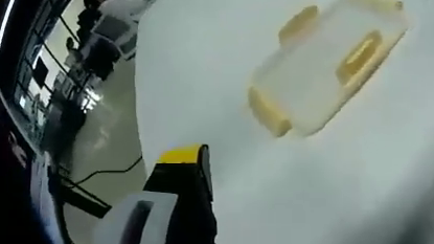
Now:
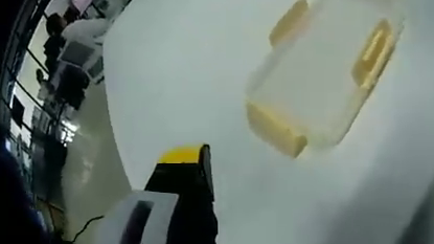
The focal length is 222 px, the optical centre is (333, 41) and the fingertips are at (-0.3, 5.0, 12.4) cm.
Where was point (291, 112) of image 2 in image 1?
[284, 101]
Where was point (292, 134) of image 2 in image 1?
[279, 118]
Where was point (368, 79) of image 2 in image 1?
[353, 79]
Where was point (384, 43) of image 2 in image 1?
[374, 50]
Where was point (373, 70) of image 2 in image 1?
[360, 72]
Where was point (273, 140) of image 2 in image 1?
[264, 121]
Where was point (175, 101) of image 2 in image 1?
[192, 79]
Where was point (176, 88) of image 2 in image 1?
[195, 69]
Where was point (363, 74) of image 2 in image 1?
[347, 75]
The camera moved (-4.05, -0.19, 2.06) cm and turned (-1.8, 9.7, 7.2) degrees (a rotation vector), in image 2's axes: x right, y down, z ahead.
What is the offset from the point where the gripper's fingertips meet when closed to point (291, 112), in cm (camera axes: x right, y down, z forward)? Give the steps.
In image 1: (284, 101)
Lens distortion: small
Corrected for the turn = (284, 101) rotated by (1.8, -9.7, -7.2) degrees = (251, 105)
Shift in x = 251 − 291 = -40 px
Pixels from centre = 251 − 333 = -82 px
Depth = (focal length × move right − pixels from centre × move ahead) / shift = (222 × (-4.05) − (-82) × 2.06) / (-40) = (-899.1 − (-168.92)) / (-40) = -730.18 / (-40) = 18.3 cm
Right of the camera ≈ -3.6 cm
Down from the camera ≈ 6.2 cm
From the fingertips = (right, down, depth) − fingertips = (-3.6, 6.2, 18.3) − (-0.3, 5.0, 12.4) = (-3.3, 1.2, 5.9) cm
Would closing now pinch that exact spot? no
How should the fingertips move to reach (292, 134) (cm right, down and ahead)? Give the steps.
In image 1: (279, 118)
Lens distortion: small
Corrected for the turn = (279, 118) rotated by (1.8, -9.7, -7.2) degrees = (248, 123)
Shift in x = 248 − 292 = -44 px
Pixels from centre = 248 − 333 = -85 px
Depth = (focal length × move right − pixels from centre × move ahead) / shift = (222 × (-4.05) − (-85) × 2.06) / (-44) = (-899.1 − (-175.1)) / (-44) = -724 / (-44) = 16.5 cm
Right of the camera ≈ -3.3 cm
Down from the camera ≈ 7.5 cm
From the fingertips = (right, down, depth) − fingertips = (-3.3, 7.5, 16.5) − (-0.3, 5.0, 12.4) = (-3.0, 2.5, 4.1) cm
Would closing now pinch that exact spot? no
